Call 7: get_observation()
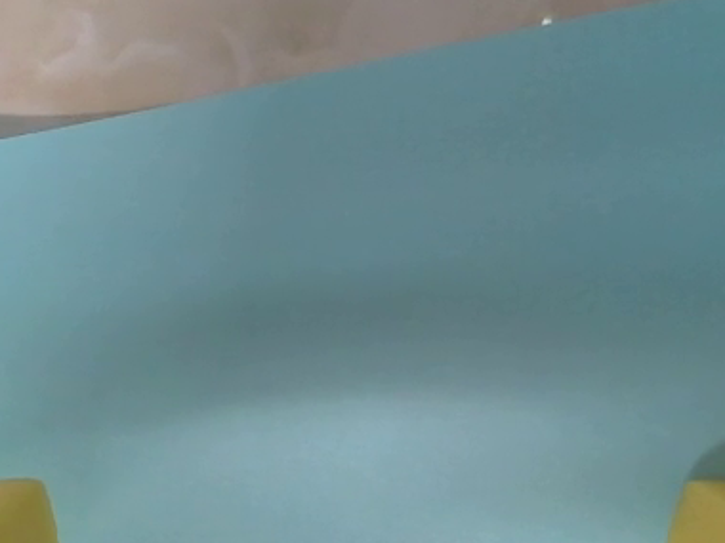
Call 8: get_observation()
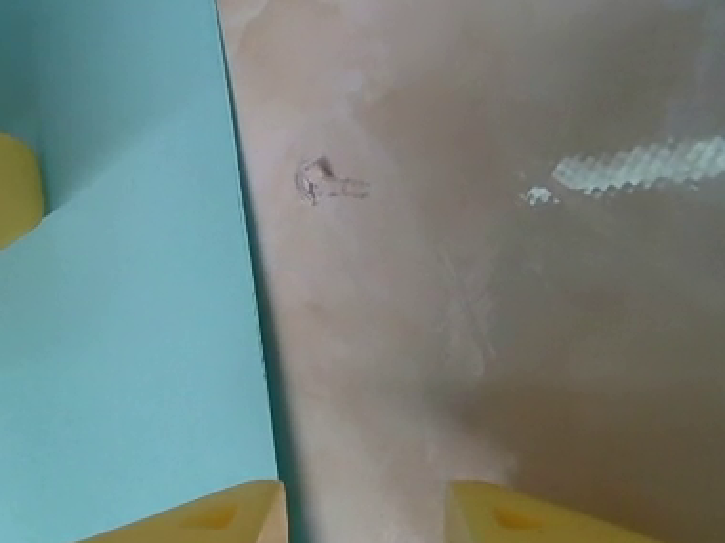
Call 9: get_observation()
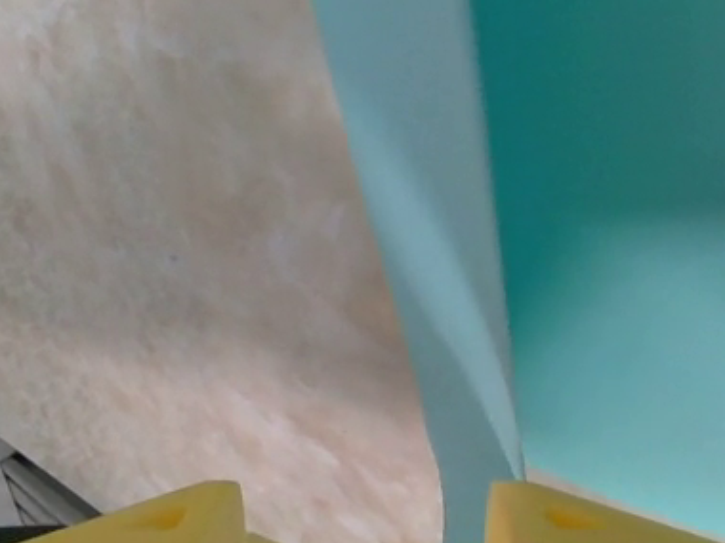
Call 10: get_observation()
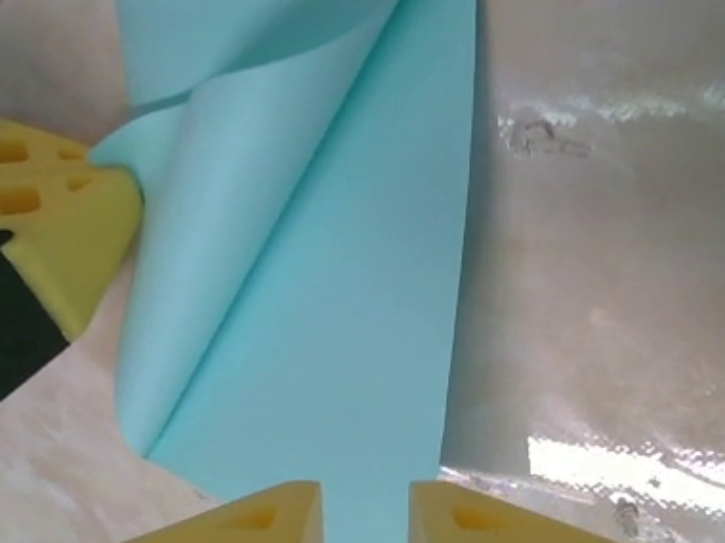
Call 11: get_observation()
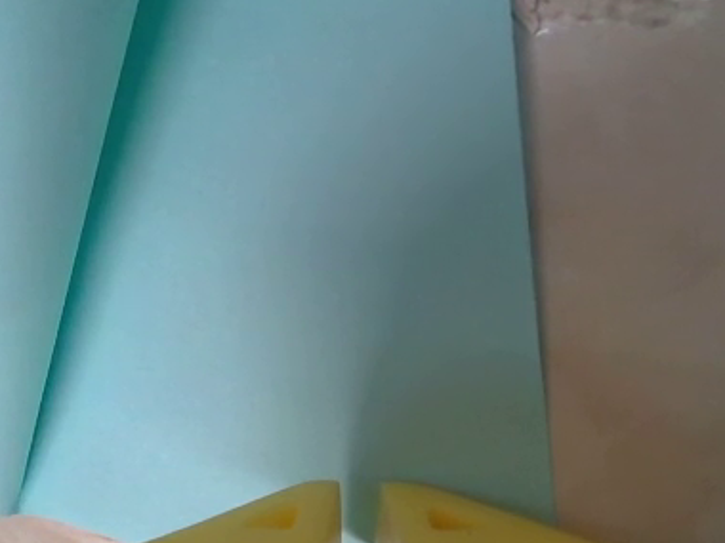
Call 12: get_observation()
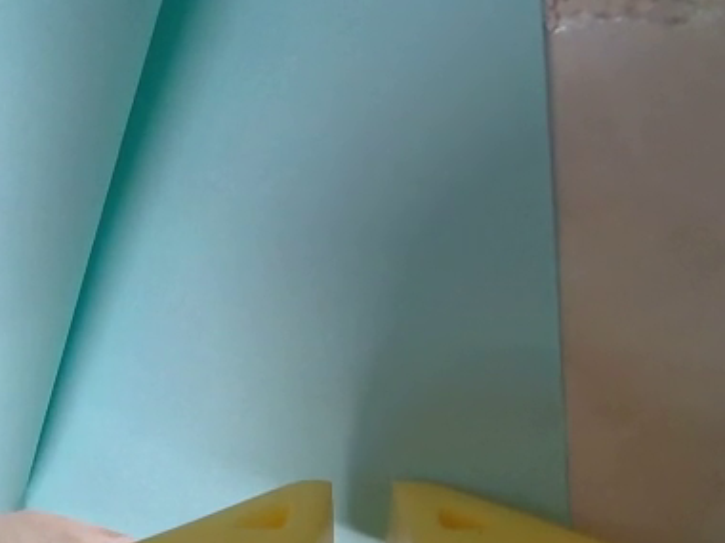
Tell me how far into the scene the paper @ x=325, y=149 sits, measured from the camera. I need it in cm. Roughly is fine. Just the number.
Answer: 8
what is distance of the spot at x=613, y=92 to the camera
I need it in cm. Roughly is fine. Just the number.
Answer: 6
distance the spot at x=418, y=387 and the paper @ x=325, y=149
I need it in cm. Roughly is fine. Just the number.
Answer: 3
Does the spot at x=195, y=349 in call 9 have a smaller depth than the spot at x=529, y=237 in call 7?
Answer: nope
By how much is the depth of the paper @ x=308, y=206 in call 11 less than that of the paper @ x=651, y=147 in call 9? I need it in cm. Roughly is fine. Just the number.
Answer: 4
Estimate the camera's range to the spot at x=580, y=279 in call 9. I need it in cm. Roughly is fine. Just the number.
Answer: 14
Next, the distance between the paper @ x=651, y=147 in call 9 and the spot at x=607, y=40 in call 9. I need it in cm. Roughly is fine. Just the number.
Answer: 2
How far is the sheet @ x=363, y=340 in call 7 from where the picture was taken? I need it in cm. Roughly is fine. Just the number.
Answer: 10
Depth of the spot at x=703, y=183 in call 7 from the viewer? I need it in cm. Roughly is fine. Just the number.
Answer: 8
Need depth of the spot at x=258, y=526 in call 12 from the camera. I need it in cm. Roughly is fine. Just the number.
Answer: 8
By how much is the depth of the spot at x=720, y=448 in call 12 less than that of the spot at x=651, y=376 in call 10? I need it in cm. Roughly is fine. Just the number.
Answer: 6
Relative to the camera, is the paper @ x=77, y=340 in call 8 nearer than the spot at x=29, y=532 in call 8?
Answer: yep
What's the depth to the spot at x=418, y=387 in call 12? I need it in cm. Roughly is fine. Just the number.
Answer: 9
